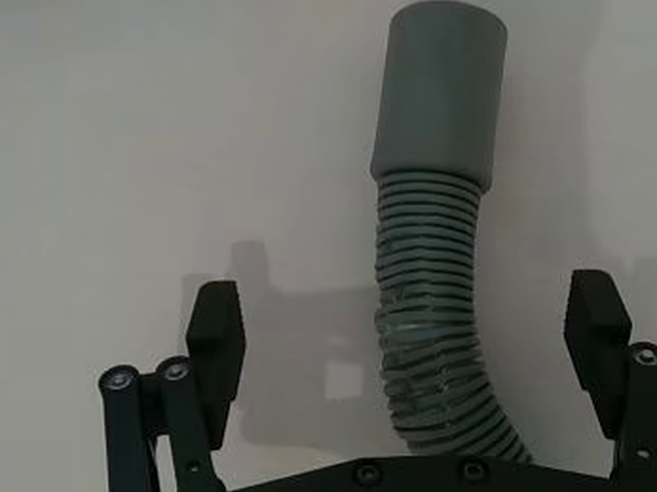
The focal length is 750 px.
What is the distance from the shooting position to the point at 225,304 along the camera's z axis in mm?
169

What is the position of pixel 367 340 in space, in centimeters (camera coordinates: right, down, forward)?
(1.0, 2.4, 19.2)

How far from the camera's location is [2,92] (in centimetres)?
21.1

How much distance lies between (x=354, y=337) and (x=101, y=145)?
3.39 inches

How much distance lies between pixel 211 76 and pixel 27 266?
72 millimetres

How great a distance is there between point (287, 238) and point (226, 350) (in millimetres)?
43

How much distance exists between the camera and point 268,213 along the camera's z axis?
0.20 metres

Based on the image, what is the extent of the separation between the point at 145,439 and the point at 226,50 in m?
0.11

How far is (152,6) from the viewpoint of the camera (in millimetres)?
208

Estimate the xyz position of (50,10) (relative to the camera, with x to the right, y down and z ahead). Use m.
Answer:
(-0.078, -0.066, 0.212)

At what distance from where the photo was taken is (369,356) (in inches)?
7.56

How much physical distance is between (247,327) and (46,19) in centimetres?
10.3

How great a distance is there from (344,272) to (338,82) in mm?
51

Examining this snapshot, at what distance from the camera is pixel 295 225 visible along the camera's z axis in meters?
0.20

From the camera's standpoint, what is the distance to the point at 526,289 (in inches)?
7.51

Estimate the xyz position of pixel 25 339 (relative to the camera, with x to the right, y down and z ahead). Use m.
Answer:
(-0.081, 0.025, 0.206)

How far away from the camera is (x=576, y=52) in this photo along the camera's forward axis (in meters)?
0.20

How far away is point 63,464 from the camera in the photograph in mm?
199
